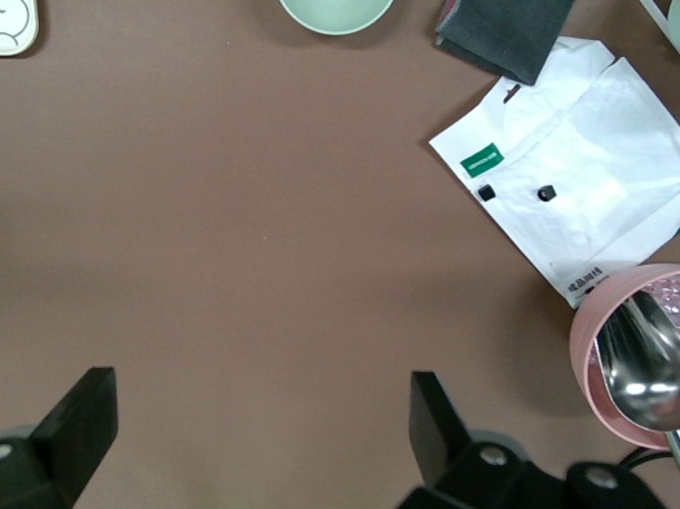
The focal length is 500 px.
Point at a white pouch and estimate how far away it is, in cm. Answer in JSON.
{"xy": [595, 176], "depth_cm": 53.8}
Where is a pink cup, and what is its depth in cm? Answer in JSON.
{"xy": [614, 290], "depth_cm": 52.0}
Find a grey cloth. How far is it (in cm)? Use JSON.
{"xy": [508, 14], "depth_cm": 49.6}
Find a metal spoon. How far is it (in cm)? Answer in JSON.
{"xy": [654, 373], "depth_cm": 51.4}
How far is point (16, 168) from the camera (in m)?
0.55
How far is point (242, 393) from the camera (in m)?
0.60
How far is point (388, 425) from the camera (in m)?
0.61
